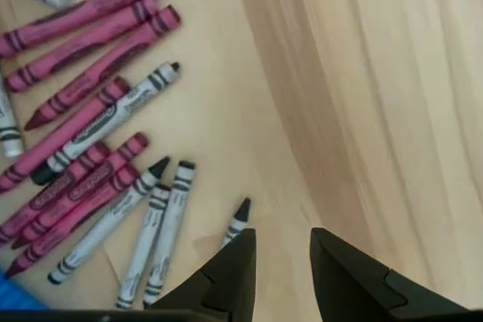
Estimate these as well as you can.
**Question:** Is the grey crayon near (146, 182) left of the claw?
a. Yes
b. No
**Answer:** a

**Question:** Which direction should the gripper move sideways to line up with the white-grey crayon near (152, 218)?
a. right
b. left
**Answer:** b

